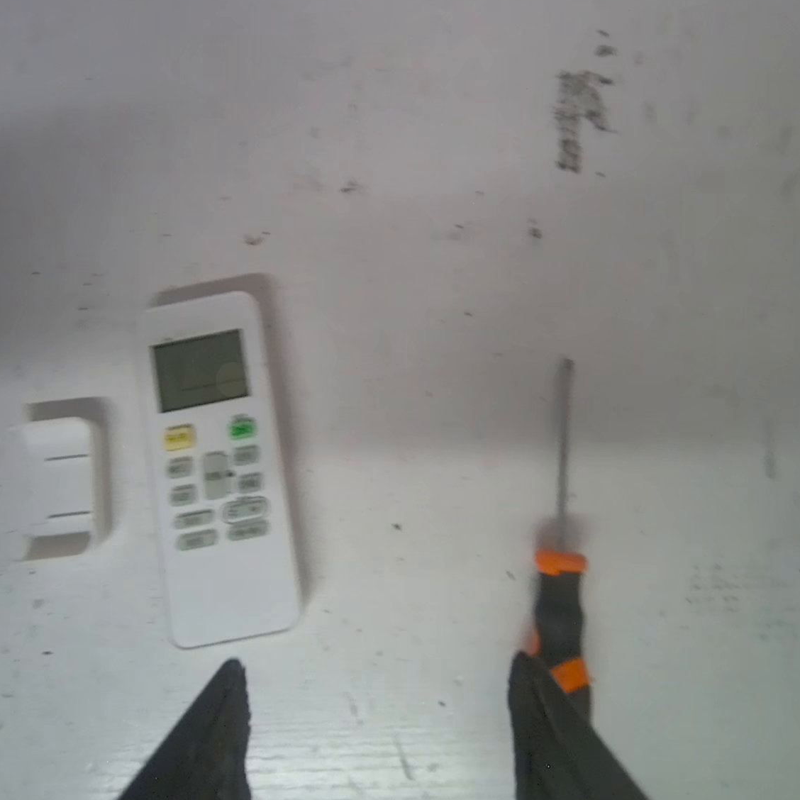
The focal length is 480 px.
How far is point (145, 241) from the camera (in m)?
0.22
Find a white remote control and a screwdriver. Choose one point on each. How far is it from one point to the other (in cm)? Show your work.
White remote control: at (225, 537), depth ~ 18.8 cm
Screwdriver: at (557, 647), depth ~ 18.4 cm
Offset in the image plane ~ 13.4 cm
Depth offset = 18.8 - 18.4 = 0.4 cm
Distance = sqrt(offset in the image plane**2 + depth offset**2) = sqrt(13.4**2 + 0.4**2) = 13.4 cm
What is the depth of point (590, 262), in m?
0.21
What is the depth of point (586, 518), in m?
0.20
